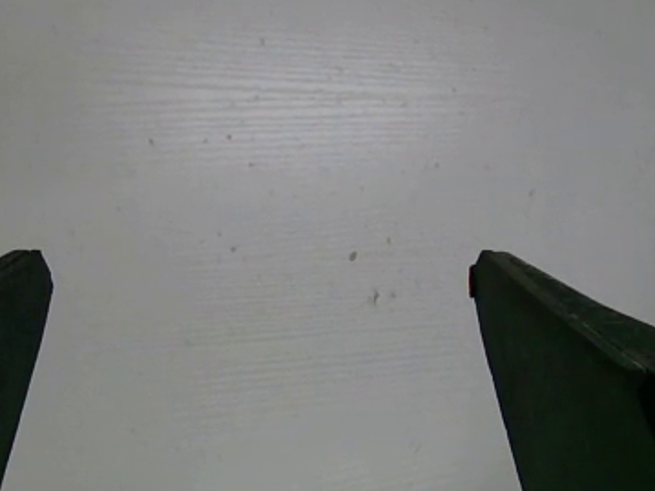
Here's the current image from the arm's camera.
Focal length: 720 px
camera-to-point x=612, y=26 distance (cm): 49
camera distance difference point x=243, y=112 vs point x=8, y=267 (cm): 27
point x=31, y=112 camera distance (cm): 36
